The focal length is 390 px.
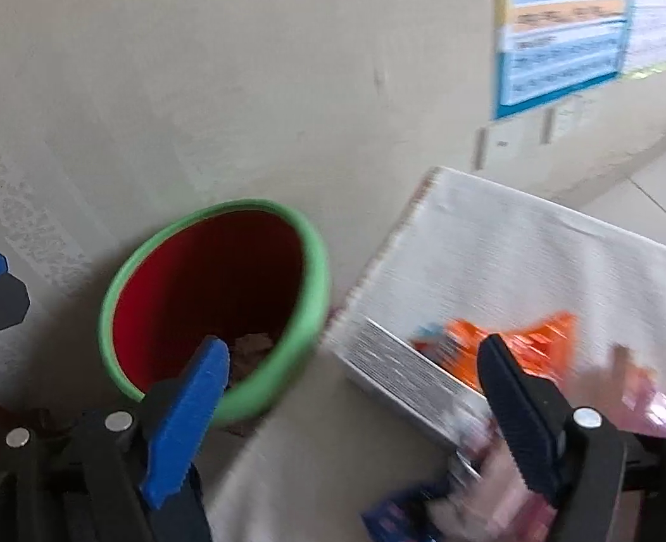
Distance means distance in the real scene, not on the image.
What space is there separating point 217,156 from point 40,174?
214 millimetres

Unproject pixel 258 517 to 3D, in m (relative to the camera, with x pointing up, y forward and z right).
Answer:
(-0.190, 0.252, -0.059)

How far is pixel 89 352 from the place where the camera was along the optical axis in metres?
0.564

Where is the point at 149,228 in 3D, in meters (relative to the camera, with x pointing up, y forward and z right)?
(0.050, 0.452, -0.233)

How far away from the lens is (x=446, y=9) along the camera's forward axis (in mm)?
379

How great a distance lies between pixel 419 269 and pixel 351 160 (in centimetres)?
21.7

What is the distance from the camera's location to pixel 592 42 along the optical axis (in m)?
0.493

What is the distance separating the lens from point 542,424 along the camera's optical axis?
0.071m

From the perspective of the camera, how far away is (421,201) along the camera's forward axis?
1.317ft

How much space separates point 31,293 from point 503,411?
0.585 metres

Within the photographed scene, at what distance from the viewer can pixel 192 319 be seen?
489 millimetres

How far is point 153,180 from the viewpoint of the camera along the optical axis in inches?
16.07

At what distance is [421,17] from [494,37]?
0.131 m

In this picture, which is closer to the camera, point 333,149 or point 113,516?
point 113,516

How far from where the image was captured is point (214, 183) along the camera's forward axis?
0.447m

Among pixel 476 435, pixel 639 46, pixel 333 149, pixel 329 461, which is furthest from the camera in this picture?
pixel 639 46

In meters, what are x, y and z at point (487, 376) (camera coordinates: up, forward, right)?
(-0.030, 0.101, 0.043)

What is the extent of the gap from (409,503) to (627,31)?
0.865 m

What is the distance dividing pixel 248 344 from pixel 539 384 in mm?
486

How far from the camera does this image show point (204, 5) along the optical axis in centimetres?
28.9

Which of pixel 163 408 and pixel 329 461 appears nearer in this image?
pixel 163 408

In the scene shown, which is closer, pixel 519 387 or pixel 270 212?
pixel 519 387

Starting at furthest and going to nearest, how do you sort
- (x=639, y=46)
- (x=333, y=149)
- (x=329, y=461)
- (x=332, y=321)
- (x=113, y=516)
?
(x=639, y=46), (x=333, y=149), (x=332, y=321), (x=329, y=461), (x=113, y=516)
